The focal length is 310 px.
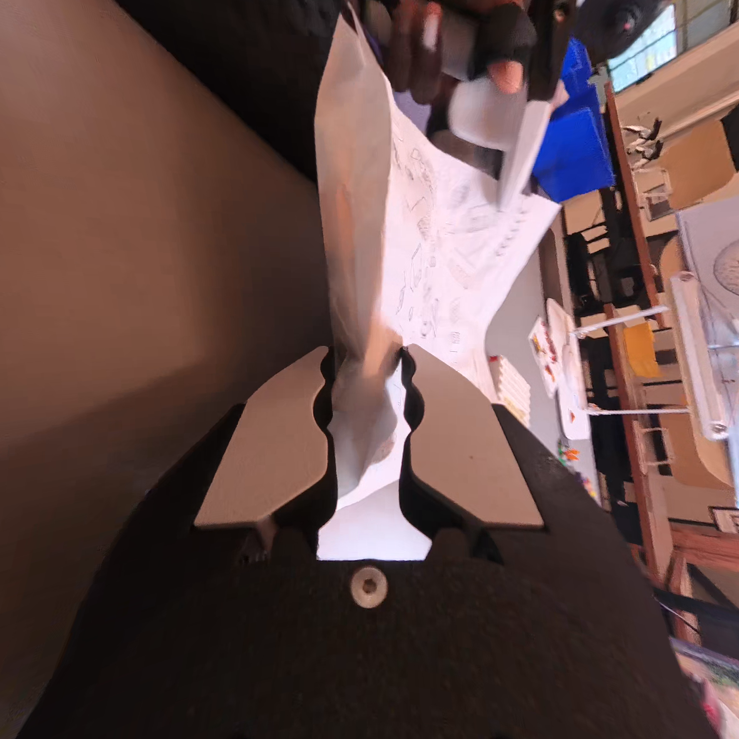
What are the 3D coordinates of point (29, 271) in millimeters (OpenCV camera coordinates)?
(-102, -29, 93)

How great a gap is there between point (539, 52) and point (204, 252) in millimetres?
207

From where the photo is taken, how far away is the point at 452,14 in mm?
172

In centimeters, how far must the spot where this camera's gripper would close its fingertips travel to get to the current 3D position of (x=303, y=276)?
5.7

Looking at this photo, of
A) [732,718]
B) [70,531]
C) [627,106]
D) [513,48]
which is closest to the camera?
[70,531]

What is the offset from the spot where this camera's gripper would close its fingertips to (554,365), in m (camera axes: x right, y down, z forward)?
(0.276, 0.002, 0.318)

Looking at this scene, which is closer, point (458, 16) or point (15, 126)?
point (15, 126)

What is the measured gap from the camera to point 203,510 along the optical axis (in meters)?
0.065

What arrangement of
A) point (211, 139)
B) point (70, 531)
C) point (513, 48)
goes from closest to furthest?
point (70, 531)
point (211, 139)
point (513, 48)

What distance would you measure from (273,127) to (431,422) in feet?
0.538

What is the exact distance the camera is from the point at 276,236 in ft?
0.513

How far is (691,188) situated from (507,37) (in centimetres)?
216.2

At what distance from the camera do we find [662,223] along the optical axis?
350.3 centimetres

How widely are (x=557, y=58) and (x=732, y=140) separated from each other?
2159 millimetres

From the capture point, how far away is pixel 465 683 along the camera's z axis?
1.59 inches

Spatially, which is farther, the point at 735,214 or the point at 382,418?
the point at 735,214

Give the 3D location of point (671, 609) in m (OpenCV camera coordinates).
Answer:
(1.123, 0.892, 1.153)

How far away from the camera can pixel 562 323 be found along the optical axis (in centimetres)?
54.2

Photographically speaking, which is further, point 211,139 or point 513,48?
point 513,48

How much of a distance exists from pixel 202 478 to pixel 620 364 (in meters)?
1.774

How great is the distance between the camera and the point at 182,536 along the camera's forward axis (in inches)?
2.37

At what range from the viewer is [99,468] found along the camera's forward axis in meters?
0.097

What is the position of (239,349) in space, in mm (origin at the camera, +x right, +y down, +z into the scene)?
(-56, -9, 134)

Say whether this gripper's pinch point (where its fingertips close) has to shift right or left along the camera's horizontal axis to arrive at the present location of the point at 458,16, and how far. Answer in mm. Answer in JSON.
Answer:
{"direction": "right", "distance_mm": 50}

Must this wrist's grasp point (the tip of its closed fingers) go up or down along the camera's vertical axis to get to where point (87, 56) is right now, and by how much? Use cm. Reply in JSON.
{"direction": "up", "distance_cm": 10.4}

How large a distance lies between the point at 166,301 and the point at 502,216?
0.203m

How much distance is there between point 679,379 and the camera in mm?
1823
